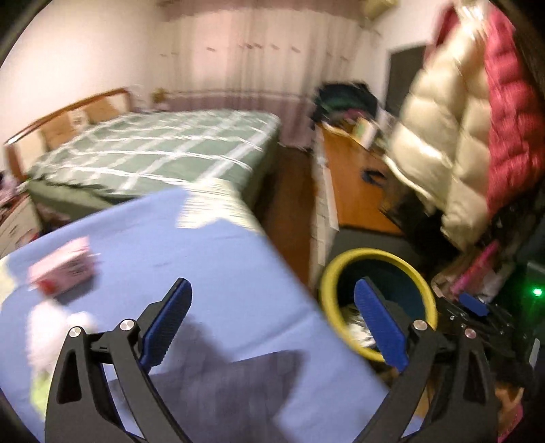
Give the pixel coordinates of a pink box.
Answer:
(63, 269)

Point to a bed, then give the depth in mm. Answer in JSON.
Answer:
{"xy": [153, 157], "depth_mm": 973}

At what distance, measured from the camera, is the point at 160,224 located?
30.8 centimetres

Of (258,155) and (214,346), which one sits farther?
(258,155)

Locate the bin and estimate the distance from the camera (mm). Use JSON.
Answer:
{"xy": [375, 254], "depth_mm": 378}

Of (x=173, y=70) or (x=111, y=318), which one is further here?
(x=173, y=70)

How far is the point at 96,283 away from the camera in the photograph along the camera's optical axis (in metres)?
0.212

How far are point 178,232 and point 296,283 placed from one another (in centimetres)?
19.1

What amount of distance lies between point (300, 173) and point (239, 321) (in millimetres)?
2248

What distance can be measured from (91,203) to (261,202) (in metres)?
1.384

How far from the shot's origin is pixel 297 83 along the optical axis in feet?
7.444

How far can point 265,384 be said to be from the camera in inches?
6.32

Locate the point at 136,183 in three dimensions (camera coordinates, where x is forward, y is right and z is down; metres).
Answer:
(0.747, -0.570, -0.175)

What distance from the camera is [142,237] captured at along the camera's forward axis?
0.284 m

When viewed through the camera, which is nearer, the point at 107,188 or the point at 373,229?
the point at 373,229

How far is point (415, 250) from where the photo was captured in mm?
458

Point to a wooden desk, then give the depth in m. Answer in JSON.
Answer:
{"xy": [351, 184], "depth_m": 0.871}

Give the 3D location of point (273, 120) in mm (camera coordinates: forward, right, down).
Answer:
(1731, 25, -935)

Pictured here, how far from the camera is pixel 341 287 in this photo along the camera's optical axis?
0.397m

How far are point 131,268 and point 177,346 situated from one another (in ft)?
0.439

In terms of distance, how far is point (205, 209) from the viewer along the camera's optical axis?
346 mm
